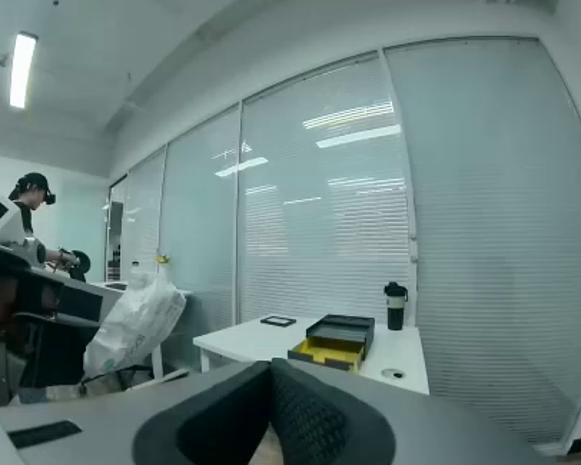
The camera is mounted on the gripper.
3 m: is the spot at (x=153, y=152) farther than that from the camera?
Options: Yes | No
No
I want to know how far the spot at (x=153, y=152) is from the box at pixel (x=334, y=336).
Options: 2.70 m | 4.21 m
2.70 m
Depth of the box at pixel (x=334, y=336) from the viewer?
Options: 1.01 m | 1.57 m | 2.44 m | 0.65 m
0.65 m
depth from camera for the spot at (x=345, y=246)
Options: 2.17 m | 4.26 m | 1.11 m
1.11 m
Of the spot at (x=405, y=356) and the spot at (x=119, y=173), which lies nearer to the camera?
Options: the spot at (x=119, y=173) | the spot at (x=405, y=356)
the spot at (x=405, y=356)
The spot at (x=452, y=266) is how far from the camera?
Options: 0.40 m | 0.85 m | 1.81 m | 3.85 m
0.85 m
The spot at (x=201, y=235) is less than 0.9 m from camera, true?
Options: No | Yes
No
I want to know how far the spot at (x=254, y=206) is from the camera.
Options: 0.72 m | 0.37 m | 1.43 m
1.43 m
